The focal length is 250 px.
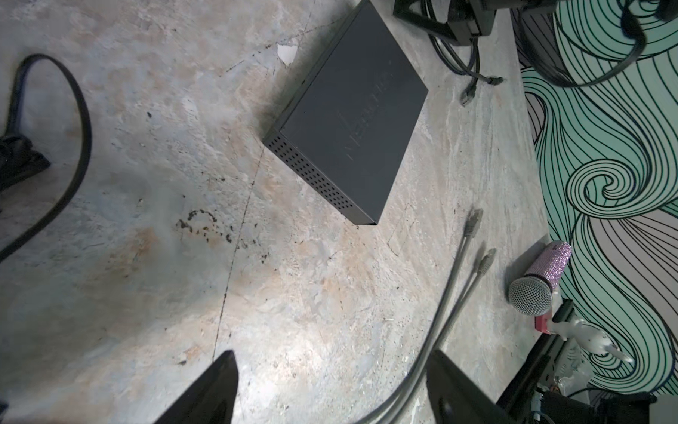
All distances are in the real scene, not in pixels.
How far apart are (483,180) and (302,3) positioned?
0.319m

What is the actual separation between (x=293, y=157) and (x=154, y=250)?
0.096m

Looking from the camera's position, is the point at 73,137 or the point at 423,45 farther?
the point at 423,45

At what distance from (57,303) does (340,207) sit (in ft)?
0.542

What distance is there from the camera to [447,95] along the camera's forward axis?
0.344 metres

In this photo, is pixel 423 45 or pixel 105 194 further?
pixel 423 45

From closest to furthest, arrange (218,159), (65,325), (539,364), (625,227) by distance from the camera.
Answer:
(65,325)
(218,159)
(539,364)
(625,227)

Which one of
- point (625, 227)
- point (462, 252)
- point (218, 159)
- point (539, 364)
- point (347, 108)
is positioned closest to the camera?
point (218, 159)

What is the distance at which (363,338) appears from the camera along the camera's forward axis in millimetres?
212

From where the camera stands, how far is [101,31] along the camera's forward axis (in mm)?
130

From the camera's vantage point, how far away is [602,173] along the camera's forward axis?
0.522m

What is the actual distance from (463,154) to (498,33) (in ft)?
0.972

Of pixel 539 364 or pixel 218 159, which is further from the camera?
pixel 539 364

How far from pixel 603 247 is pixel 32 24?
82.3cm

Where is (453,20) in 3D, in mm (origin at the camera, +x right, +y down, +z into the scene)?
(99, -156, 224)

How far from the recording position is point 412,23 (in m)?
0.280

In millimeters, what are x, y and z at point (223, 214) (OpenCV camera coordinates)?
(-73, 1, 155)

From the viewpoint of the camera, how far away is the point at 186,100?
15.1cm

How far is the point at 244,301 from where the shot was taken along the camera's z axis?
0.157 metres

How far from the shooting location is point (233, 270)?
0.155 m

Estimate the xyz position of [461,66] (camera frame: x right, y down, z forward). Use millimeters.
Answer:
(165, -184, 350)

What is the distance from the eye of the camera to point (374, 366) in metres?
0.215

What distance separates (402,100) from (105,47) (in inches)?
8.39
